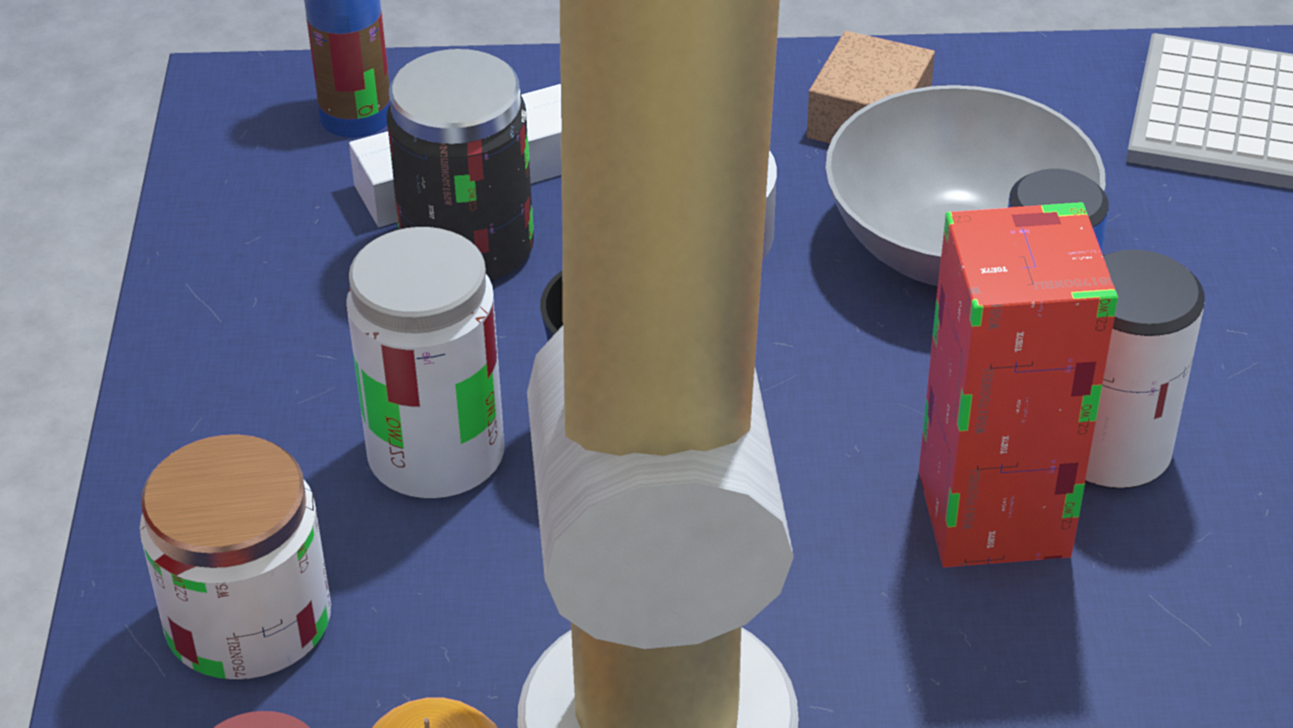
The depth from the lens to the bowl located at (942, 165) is 1.42 m.
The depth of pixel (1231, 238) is 1.39 m.
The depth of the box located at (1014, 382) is 1.11 m.
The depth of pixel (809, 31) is 3.13 m.
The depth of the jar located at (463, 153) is 1.29 m.
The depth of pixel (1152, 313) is 1.16 m.
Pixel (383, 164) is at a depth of 1.39 m.
